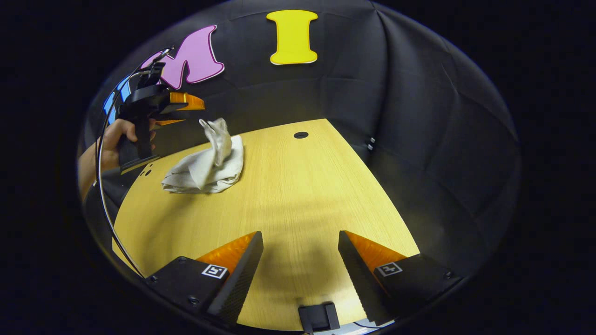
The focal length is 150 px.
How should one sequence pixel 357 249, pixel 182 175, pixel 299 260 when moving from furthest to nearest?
1. pixel 182 175
2. pixel 299 260
3. pixel 357 249

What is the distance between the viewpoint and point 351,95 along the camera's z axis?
514 mm

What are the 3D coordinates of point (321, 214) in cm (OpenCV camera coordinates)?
(4.5, 9.6, 28.1)

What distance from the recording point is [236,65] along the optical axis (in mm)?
348

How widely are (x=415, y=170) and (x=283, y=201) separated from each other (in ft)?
1.57

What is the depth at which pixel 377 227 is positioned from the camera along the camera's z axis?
0.23 m

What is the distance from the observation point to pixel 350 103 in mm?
545

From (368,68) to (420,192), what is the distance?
1.901 feet

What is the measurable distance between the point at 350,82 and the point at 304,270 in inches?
26.63

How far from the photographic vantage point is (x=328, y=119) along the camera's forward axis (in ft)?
2.08

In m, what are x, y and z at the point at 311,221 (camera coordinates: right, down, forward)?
(0.024, 0.109, 0.273)

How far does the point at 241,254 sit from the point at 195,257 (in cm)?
25.4

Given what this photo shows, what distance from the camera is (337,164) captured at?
0.39 metres

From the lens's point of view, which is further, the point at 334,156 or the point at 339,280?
the point at 334,156

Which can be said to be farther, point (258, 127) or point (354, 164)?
point (258, 127)

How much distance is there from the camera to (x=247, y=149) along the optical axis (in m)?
0.52

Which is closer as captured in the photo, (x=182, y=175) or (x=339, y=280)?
(x=339, y=280)

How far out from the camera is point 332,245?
22.6cm

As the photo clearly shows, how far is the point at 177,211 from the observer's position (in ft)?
1.05

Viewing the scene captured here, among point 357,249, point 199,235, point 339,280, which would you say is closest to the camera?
point 357,249

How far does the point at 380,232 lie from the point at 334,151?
0.952 feet

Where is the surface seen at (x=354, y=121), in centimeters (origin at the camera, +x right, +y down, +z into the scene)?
(25.1, -25.3, 60.4)

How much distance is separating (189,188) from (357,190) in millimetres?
463
